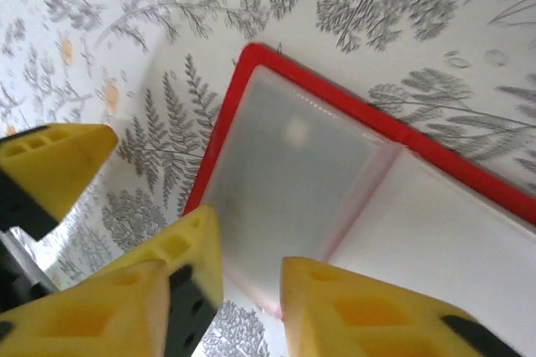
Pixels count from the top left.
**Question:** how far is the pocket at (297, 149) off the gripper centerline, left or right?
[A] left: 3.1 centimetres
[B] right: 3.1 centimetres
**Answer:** B

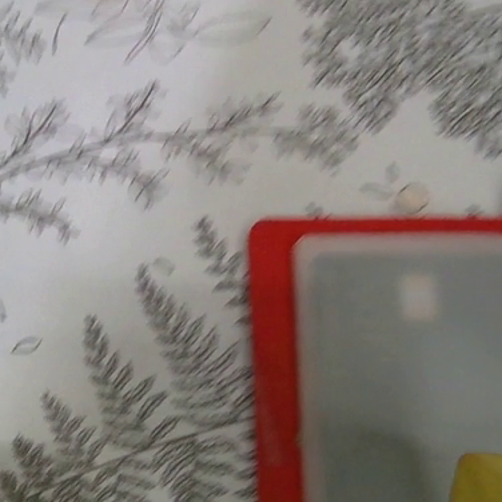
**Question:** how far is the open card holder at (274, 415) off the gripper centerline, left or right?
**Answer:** right: 1.8 centimetres

